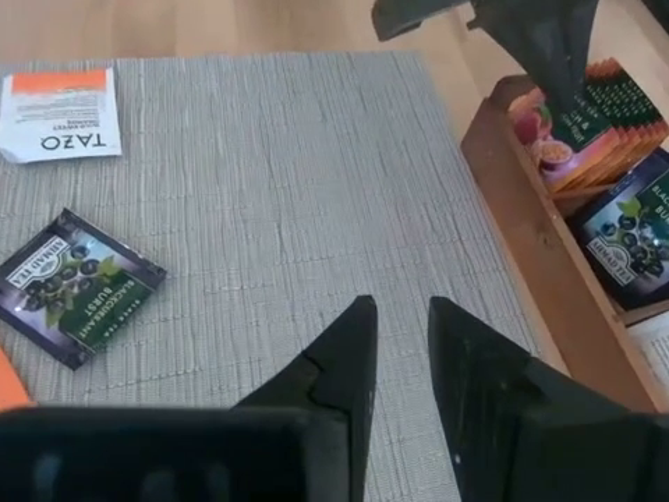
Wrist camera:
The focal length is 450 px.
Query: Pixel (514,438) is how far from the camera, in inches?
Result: 2.5 inches
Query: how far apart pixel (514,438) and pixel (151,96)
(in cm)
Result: 33.2 centimetres
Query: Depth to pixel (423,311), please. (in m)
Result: 0.263 metres
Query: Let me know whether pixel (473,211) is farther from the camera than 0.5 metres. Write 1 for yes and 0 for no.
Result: 0
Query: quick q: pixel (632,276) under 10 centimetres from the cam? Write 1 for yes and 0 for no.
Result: 0
